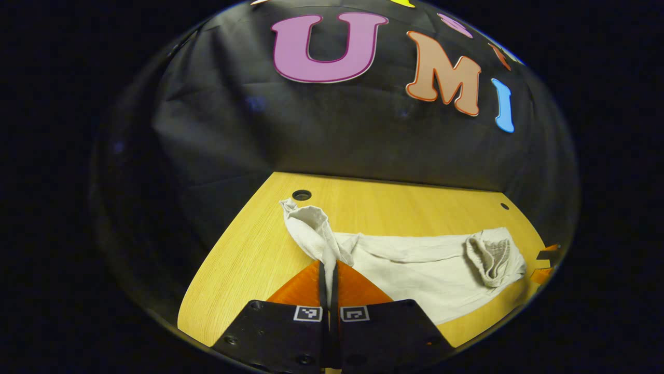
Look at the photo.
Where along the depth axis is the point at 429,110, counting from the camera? 36.0 cm
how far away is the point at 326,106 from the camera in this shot 38.6 cm
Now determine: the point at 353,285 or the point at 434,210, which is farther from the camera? The point at 434,210
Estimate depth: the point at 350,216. 37.6 cm
